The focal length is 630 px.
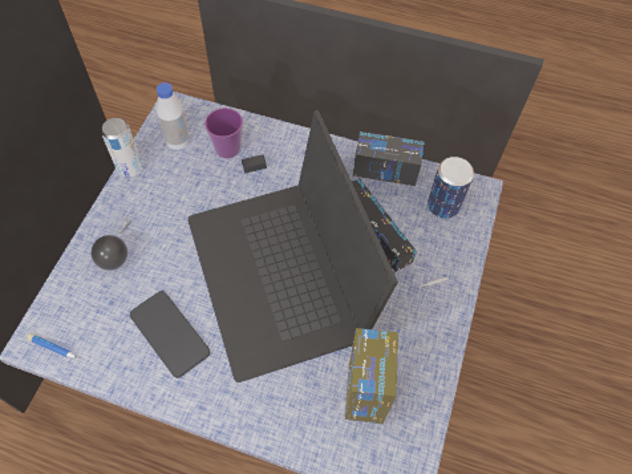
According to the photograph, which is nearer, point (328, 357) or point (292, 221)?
point (328, 357)

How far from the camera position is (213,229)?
1212 mm

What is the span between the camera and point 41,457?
159.6 centimetres

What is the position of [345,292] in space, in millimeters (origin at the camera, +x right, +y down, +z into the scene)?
(54, 100, 1132)

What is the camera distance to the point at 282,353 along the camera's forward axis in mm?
1090

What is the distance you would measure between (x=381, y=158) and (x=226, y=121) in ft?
1.10

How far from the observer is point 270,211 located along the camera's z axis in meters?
1.23

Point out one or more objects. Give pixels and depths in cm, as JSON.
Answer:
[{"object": "bottle", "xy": [171, 117], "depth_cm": 123.5}, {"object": "box", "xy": [388, 158], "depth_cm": 123.0}, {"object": "ball", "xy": [109, 252], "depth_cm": 112.5}, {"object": "can", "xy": [450, 187], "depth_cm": 115.6}]

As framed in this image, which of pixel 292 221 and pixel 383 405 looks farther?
pixel 292 221

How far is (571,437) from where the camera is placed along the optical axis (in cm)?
165.8

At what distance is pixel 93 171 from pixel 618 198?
160.5 cm

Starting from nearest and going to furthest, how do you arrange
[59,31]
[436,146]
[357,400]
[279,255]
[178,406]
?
1. [357,400]
2. [178,406]
3. [279,255]
4. [59,31]
5. [436,146]

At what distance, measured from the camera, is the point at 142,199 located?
1.26 m

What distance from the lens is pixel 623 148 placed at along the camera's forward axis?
214.1 cm

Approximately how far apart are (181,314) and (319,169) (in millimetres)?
361

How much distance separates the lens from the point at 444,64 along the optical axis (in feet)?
4.57

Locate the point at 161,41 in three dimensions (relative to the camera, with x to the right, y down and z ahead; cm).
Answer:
(-58.7, -74.1, 235.3)

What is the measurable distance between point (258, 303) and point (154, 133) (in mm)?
470
